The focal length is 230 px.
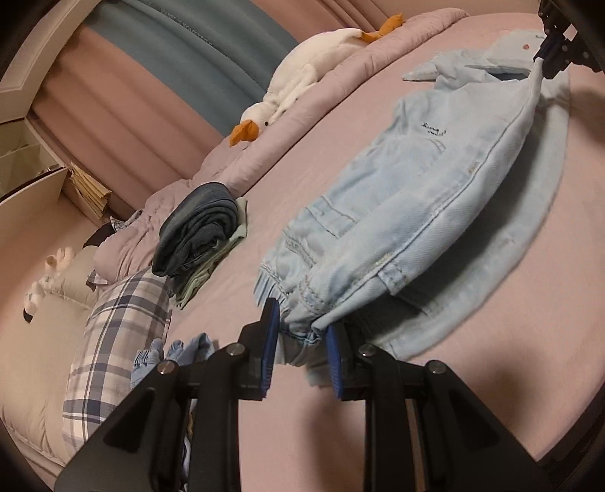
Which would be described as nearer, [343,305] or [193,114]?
[343,305]

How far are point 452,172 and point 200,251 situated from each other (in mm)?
391

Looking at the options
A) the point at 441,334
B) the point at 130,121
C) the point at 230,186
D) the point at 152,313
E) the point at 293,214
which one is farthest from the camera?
the point at 130,121

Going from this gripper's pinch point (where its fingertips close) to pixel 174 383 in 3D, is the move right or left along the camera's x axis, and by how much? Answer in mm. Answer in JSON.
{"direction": "left", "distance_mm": 41}

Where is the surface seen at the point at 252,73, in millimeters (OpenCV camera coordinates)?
(-274, -952, 985)

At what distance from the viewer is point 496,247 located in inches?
3.99

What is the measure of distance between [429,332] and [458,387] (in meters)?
0.066

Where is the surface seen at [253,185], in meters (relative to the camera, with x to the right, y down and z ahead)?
(-0.126, -0.163, 0.575)

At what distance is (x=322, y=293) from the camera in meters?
0.103

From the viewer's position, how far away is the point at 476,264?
109 mm

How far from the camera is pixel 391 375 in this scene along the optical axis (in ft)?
0.203

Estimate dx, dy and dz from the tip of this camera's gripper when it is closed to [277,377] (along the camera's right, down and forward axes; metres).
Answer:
(-0.021, 0.072, 0.043)

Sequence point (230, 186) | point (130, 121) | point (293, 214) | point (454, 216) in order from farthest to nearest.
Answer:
point (130, 121)
point (230, 186)
point (293, 214)
point (454, 216)

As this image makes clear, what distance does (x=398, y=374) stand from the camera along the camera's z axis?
6.2 centimetres

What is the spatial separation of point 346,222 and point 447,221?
0.319 ft

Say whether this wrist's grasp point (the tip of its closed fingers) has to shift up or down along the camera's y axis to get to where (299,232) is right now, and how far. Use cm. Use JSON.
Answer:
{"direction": "up", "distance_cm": 4.8}

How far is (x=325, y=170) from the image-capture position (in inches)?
13.46

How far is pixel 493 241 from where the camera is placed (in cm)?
10.4

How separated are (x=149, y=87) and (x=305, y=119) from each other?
41.46 inches

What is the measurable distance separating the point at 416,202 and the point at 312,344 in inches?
3.33

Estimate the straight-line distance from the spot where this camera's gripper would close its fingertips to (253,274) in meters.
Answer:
0.182

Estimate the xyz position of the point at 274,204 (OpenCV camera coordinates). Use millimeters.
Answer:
(-50, -79, 402)

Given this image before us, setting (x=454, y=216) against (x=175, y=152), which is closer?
(x=454, y=216)

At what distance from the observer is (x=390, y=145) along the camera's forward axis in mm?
207

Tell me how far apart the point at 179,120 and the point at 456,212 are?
134.6 centimetres

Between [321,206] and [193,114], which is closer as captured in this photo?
[321,206]

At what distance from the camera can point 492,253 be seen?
10.2 cm
